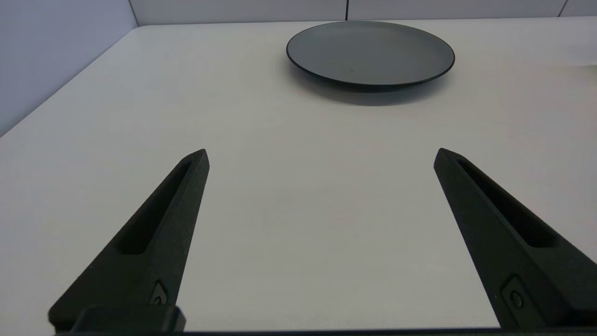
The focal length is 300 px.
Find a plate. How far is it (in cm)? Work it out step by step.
Position in the image: (367, 54)
Edge pixels: (286, 49), (454, 59)
Size in pixels = sqrt((454 - 286)^2 + (59 - 49)^2) = 168 px
True size: about 22.3 cm
Depth = focal length * true size / size in pixels = 300 * 22.3 / 168 = 39.8 cm
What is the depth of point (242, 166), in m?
0.27
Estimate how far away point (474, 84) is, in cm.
38.3
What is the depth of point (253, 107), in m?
0.35
